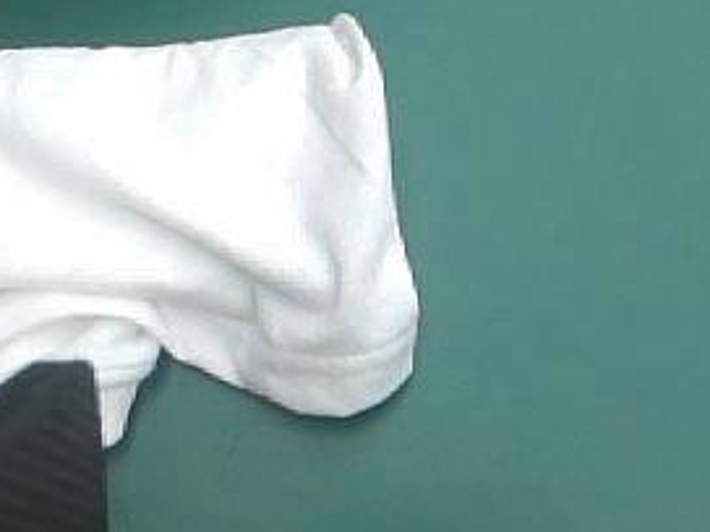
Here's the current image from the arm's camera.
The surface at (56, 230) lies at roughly fifteen inches from the camera.
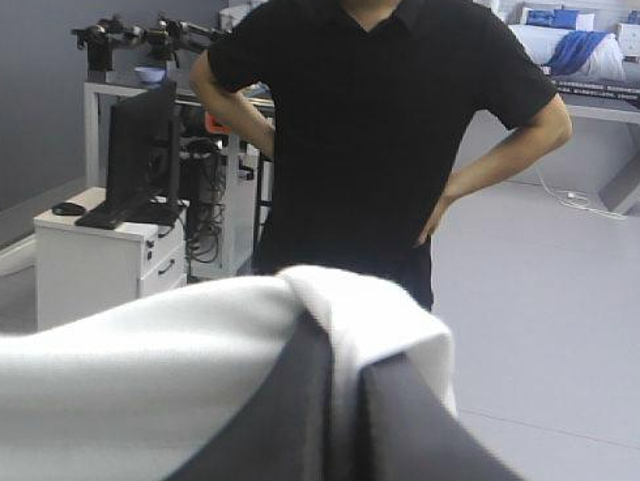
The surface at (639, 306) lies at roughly one hundred twenty inches from the camera.
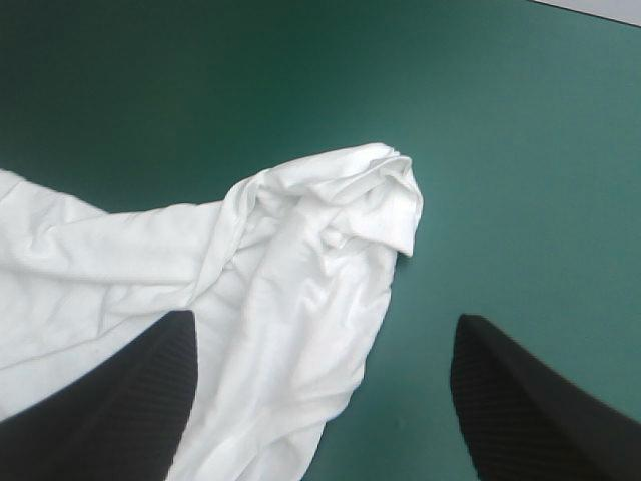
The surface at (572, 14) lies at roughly seventeen inches from the camera.
